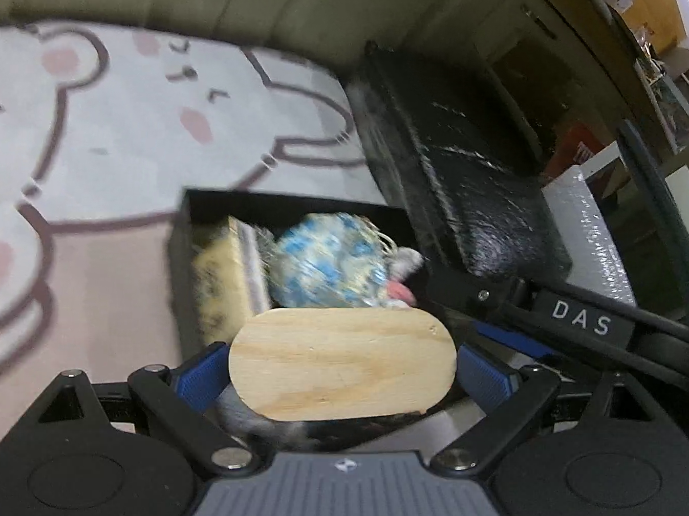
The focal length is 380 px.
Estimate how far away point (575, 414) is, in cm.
8.1
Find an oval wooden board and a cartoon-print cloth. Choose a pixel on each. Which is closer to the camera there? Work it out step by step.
Oval wooden board: at (309, 363), depth ≈ 12.8 cm
Cartoon-print cloth: at (73, 133), depth ≈ 26.1 cm
Depths: 12.8 < 26.1
Closer to the camera: oval wooden board
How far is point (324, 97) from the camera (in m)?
0.47
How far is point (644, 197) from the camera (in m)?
0.42
